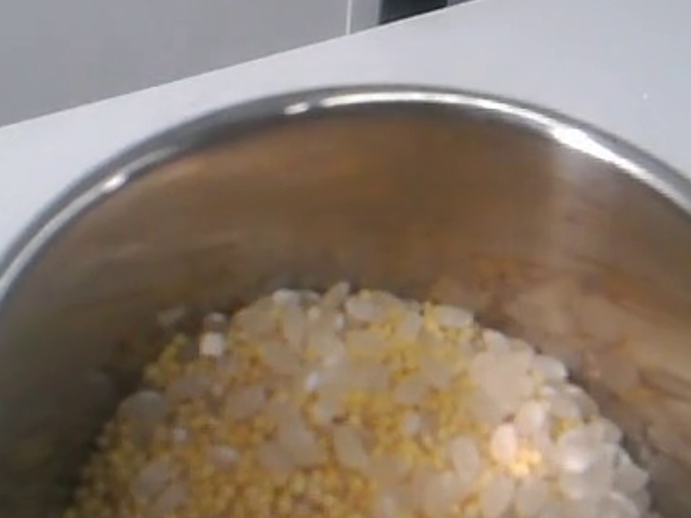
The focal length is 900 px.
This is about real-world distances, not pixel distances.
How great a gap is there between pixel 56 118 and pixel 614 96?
0.351m

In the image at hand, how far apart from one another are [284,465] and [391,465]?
0.011 metres

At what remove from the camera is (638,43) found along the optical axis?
0.671 metres

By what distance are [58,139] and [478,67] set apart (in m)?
0.284

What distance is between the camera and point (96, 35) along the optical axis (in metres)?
0.999

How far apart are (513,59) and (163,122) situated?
0.257 m

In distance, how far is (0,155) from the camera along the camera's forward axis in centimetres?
48.1

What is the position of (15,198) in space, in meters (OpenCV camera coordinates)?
(-0.163, -0.030, 0.451)

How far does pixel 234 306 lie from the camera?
0.366ft

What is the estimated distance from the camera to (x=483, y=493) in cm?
8.8

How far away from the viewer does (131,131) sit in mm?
510

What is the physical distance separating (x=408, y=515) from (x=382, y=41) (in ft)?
1.947

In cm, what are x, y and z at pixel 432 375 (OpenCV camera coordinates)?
(1.0, 1.3, 10.3)

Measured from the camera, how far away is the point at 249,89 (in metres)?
0.567

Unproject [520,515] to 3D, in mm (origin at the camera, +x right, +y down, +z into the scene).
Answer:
(16, 24, 86)

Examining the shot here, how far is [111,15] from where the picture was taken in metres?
0.997

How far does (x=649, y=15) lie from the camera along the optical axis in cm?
72.2

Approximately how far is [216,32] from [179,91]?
0.581 meters
